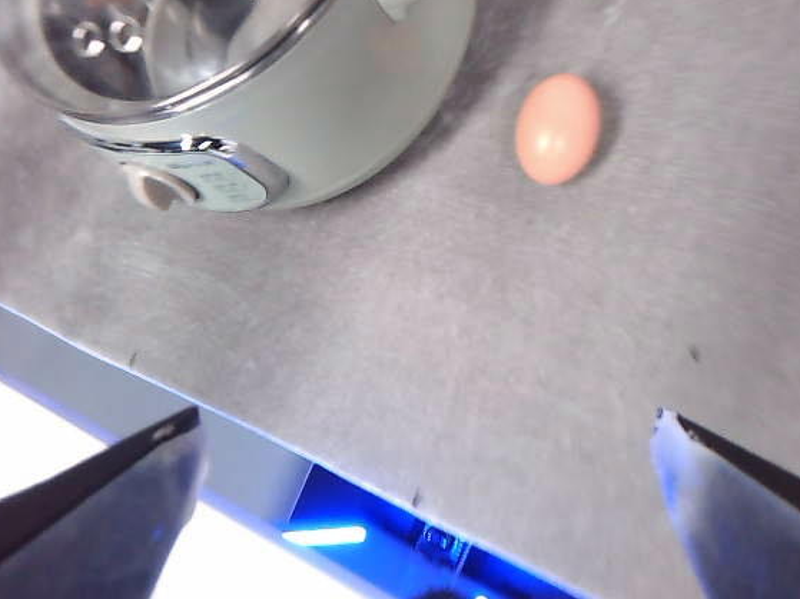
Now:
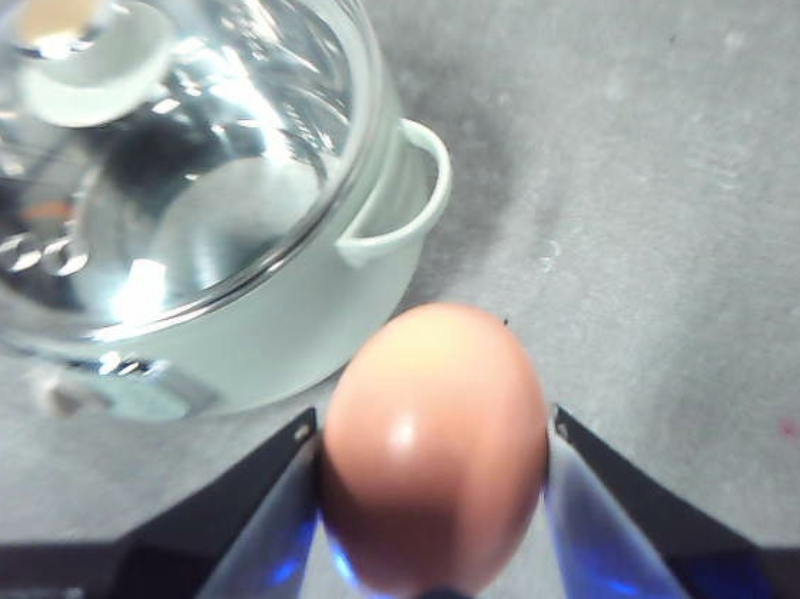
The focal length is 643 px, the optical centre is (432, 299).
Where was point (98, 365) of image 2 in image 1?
[173, 148]
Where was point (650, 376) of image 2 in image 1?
[728, 114]
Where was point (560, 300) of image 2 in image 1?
[627, 51]
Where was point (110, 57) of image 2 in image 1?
out of view
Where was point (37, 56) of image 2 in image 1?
out of view
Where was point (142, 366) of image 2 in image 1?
[211, 144]
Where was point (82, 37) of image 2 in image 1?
out of view
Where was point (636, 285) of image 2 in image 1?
[712, 19]
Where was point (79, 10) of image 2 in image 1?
out of view
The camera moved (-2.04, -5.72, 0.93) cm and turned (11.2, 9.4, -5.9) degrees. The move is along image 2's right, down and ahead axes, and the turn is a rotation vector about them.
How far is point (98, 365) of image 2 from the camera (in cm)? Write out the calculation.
In image 1: (173, 148)
Lens distortion: small
Corrected for the turn = (173, 148) rotated by (-11.2, -9.4, 5.9) degrees = (63, 237)
Disparity in y = 237 - 365 = -128 px
Pixels from centre = 237 - 299 = -62 px
Depth = (focal length * move down - pixels from centre * move ahead) / disparity = (643 * (-5.72) - (-62) * 0.93) / (-128) = (-3677.96 - (-57.66)) / (-128) = -3620.3 / (-128) = 28.3 cm
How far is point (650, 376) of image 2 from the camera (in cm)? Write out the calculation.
In image 1: (728, 114)
Lens distortion: small
Corrected for the turn = (728, 114) rotated by (-11.2, -9.4, 5.9) degrees = (611, 274)
Disparity in y = 274 - 376 = -102 px
Pixels from centre = 274 - 299 = -25 px
Depth = (focal length * move down - pixels from centre * move ahead) / disparity = (643 * (-5.72) - (-25) * 0.93) / (-102) = (-3677.96 - (-23.25)) / (-102) = -3654.71 / (-102) = 35.8 cm
